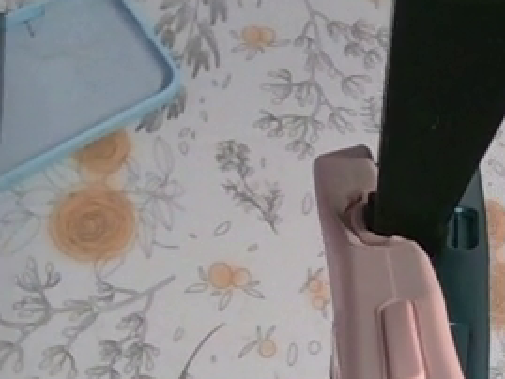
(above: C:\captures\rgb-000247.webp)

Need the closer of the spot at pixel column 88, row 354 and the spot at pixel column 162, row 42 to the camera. the spot at pixel column 88, row 354
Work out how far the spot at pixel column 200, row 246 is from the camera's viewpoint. ~40.8 centimeters
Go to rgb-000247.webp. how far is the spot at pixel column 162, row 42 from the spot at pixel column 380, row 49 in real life ~11.9 centimeters
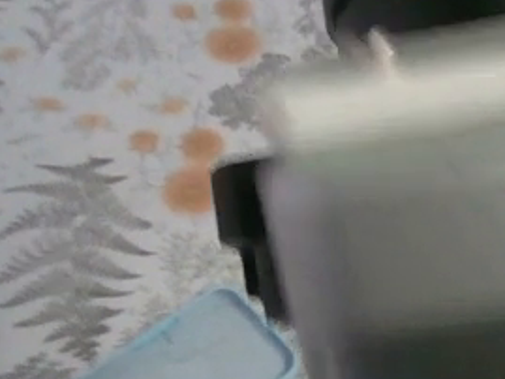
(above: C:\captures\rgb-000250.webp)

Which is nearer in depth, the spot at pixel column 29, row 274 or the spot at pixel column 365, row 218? the spot at pixel column 365, row 218
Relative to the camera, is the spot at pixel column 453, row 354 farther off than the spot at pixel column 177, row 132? no
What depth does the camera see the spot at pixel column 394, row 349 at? ~6.8 centimeters
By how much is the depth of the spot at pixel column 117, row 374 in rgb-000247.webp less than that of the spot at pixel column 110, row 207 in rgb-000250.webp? 17.1 centimeters
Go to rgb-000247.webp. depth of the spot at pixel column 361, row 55 ~46.1 centimeters
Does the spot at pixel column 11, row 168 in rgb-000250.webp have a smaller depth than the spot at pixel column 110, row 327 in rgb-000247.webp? no
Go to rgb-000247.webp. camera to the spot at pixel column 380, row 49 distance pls ~46.4 centimeters
